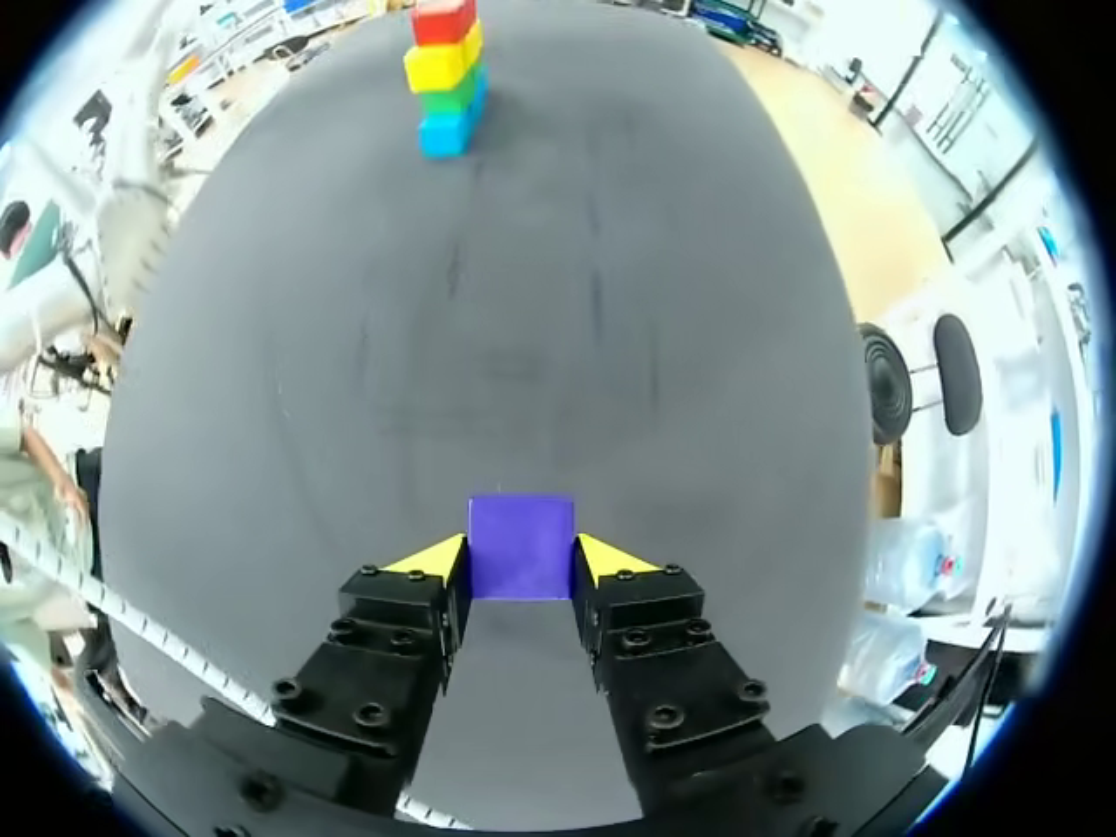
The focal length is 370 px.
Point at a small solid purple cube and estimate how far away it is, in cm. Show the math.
Location: (520, 539)
Endpoints: (469, 547), (571, 547)
Apparent size = 571 − 469 = 102 px
Actual size ≈ 2.8 cm
Depth = focal length × actual size / apparent size = 370 × 2.8 / 102 = 10.2 cm
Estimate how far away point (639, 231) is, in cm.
21.3
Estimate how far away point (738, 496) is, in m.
0.176
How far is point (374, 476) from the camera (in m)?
0.179
